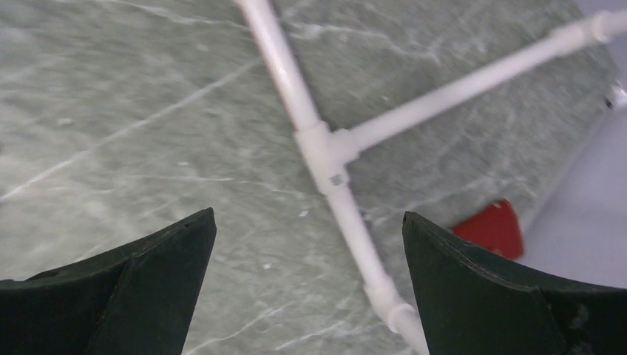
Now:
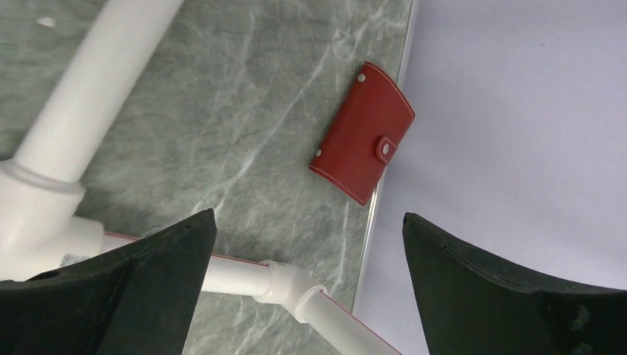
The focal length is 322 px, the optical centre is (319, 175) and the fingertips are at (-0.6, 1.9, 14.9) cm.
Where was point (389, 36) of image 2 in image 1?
[524, 196]
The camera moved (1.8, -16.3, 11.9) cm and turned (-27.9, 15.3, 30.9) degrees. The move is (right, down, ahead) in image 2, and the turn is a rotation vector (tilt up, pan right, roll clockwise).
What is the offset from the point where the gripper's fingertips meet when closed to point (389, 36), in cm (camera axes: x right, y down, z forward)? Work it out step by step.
Match in image 1: (524, 196)
Lens distortion: small
Without the rotation = (524, 196) rotated by (27.9, -15.3, -30.9) degrees = (382, -50)
Parallax in y = -50 - 36 = -86 px
Pixels from centre = -50 - 175 = -225 px
Depth = (focal length × move down - pixels from centre × move ahead) / parallax = (322 × (-16.3) - (-225) × 11.9) / (-86) = (-5248.6 - (-2677.5)) / (-86) = -2571.1 / (-86) = 29.9 cm
Right of the camera = (x - centre x) × depth / focal length = (389 - 319) × 29.9 / 322 = 6.5 cm
Down from the camera = (y - centre y) × depth / focal length = (36 - 175) × 29.9 / 322 = -12.9 cm
Offset = (right, down, depth) - fingertips = (6.5, -12.9, 29.9) - (-0.6, 1.9, 14.9) = (7.1, -14.8, 15.0) cm
Would closing now pinch that exact spot? no
